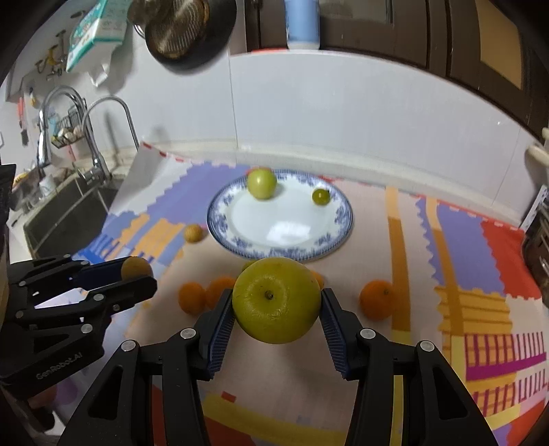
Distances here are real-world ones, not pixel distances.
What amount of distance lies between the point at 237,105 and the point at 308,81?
0.147m

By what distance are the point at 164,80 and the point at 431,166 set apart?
0.594 m

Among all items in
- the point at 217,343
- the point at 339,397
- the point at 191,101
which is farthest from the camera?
the point at 191,101

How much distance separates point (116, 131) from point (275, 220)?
643 millimetres

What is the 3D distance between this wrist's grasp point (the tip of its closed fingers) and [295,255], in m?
0.123

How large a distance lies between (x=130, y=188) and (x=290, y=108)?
384mm

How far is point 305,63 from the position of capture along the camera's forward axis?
0.858ft

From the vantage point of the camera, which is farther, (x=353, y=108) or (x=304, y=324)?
(x=353, y=108)

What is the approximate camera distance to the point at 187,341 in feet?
0.219

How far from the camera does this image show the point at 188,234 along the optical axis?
273 millimetres

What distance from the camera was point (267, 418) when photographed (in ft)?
0.433

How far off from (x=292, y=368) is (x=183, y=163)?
1.572 feet

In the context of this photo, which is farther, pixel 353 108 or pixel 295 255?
pixel 353 108

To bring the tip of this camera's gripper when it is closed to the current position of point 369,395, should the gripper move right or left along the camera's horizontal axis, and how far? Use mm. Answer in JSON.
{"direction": "right", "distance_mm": 24}

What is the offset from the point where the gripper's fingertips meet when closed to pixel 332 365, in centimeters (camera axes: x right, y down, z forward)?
(5.0, 8.5, 3.7)

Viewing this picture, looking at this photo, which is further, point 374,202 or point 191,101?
point 191,101

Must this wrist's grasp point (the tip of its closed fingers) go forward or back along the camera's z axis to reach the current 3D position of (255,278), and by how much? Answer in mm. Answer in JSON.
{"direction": "back", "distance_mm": 31}

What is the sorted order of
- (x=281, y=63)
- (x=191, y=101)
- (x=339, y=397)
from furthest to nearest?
1. (x=191, y=101)
2. (x=281, y=63)
3. (x=339, y=397)

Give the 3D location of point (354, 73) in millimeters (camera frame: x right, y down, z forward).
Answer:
(124, -262, 250)

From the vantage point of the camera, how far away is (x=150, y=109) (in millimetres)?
399

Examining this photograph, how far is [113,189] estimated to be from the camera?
474mm

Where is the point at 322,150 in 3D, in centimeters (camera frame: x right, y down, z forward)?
(8.4, -16.2, 37.0)

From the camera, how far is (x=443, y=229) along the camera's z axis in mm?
289

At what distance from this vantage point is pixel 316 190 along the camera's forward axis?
1.080 ft

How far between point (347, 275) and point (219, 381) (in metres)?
0.183

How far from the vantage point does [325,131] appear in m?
0.342

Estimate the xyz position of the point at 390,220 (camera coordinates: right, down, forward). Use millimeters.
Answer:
(182, -25, 307)
